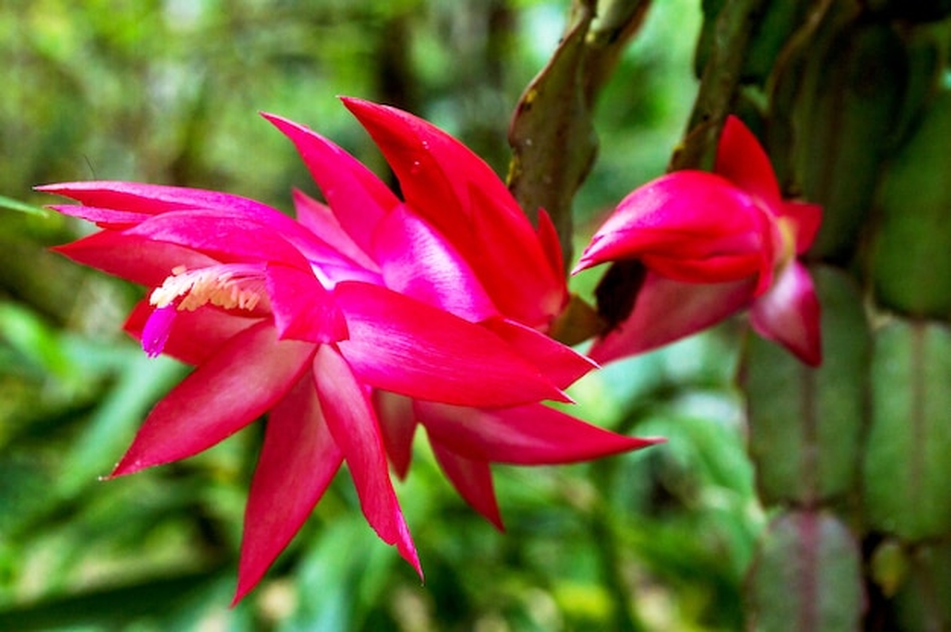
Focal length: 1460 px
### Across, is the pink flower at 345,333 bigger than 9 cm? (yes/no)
No

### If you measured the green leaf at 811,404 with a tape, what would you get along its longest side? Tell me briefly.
around 3.3 cm

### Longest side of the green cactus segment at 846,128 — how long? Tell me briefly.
Looks like 3.4 cm.

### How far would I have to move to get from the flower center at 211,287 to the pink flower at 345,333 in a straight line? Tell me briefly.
Estimated: 1.5 cm.

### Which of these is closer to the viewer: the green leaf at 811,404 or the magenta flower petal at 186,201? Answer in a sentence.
The magenta flower petal sits closer.

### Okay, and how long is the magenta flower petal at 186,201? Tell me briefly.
3.1 cm or so.

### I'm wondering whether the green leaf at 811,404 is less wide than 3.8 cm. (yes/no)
Yes

